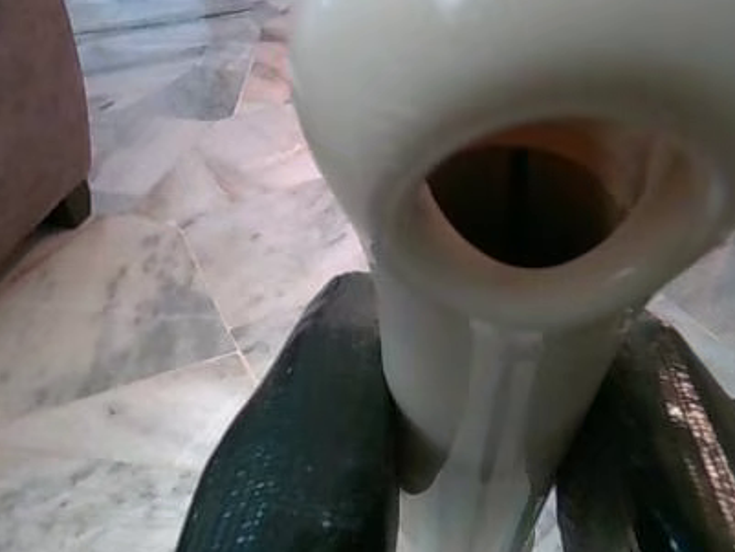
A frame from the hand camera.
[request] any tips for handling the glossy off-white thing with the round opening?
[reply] Keep a steady, even grip on it, since the smooth surface could slip.
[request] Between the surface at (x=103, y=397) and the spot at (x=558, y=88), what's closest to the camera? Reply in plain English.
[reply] Checking the surface at (x=103, y=397) against the spot at (x=558, y=88), the one with less depth is the spot at (x=558, y=88).
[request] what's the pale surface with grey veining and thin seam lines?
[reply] It's a marble-look floor.
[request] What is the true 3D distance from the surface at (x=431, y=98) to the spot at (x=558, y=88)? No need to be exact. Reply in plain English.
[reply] In the real scene, the surface at (x=431, y=98) and the spot at (x=558, y=88) are separated by 12 millimeters, point to point.
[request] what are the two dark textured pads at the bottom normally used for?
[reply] They're gripper fingers, used for grasping and holding objects.
